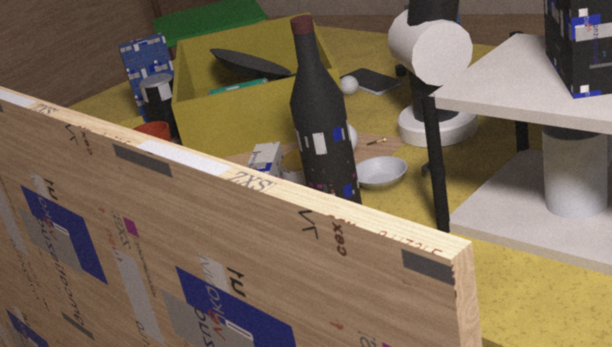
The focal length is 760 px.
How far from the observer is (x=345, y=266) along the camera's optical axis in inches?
19.34

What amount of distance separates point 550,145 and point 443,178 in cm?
14.1

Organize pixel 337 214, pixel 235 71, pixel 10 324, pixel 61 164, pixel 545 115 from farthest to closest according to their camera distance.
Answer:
1. pixel 235 71
2. pixel 10 324
3. pixel 545 115
4. pixel 61 164
5. pixel 337 214

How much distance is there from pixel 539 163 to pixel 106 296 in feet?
2.130

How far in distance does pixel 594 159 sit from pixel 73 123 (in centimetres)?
62.2

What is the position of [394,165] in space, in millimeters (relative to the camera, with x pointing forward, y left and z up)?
(1209, -141, 13)

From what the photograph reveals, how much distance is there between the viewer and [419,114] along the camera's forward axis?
1278 millimetres

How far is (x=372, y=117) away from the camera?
1.424 m

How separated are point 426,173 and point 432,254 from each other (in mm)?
754

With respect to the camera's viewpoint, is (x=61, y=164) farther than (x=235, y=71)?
No

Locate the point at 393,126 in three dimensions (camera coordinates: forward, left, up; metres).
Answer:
(1.370, -0.158, 0.084)

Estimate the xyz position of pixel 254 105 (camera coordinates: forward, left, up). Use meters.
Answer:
(1.350, 0.092, 0.121)

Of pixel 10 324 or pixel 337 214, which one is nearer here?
pixel 337 214

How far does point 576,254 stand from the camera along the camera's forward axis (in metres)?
0.919

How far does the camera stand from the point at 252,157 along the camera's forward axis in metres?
1.269

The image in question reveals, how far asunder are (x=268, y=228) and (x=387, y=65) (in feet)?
3.813

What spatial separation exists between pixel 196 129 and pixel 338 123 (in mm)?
394

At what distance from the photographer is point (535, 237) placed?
3.168 feet

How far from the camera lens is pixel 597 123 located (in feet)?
2.680

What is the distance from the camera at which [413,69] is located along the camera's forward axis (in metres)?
1.201

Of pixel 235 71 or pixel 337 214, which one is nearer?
pixel 337 214

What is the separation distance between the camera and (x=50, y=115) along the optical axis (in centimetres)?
74.7

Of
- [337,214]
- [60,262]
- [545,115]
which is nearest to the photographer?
[337,214]
